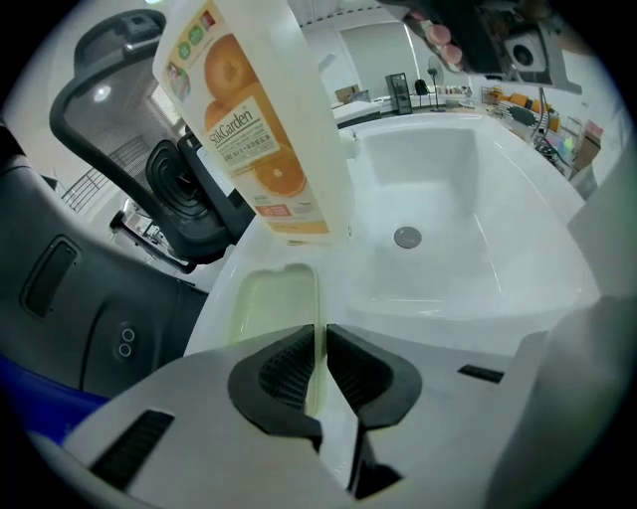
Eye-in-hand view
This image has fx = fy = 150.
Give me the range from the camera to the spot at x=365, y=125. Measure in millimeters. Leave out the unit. 306
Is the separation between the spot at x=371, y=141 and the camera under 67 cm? Yes.
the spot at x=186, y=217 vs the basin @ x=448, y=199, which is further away spot at x=186, y=217
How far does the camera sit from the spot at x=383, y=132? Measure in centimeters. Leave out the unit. 27.8
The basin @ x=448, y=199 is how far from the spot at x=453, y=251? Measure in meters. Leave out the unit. 0.141
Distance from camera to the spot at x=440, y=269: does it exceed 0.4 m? No.
